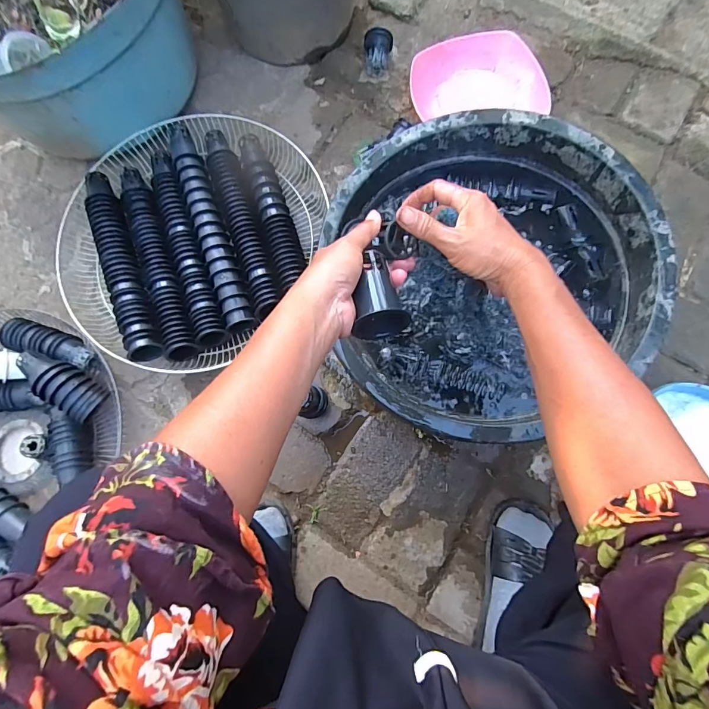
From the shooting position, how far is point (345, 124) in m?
0.761

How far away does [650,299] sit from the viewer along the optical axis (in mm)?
469

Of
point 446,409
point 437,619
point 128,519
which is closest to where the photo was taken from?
point 128,519

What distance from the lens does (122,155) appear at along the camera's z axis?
700mm

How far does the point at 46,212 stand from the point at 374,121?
2.064ft

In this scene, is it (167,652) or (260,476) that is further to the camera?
(260,476)

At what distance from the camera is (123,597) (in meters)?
0.171

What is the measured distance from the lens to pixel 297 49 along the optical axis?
0.751 m

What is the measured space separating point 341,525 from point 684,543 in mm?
469

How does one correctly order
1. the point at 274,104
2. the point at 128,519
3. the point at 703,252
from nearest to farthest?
the point at 128,519 → the point at 703,252 → the point at 274,104

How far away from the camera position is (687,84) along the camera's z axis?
722 mm

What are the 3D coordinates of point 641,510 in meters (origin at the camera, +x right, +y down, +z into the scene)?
(0.165, 0.090, 0.226)

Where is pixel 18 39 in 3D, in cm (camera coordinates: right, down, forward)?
(-44.0, -41.3, 54.3)

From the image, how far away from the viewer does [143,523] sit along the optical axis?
0.202 m

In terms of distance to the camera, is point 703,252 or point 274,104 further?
point 274,104

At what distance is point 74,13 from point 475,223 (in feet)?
2.225

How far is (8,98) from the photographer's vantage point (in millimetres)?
563

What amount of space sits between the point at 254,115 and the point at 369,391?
607mm

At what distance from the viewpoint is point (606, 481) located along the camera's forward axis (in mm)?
247

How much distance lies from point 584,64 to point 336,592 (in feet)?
3.170

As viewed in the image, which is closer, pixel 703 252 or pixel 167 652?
pixel 167 652

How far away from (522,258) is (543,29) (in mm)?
739

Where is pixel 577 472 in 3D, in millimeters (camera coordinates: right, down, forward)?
(150, 80, 265)
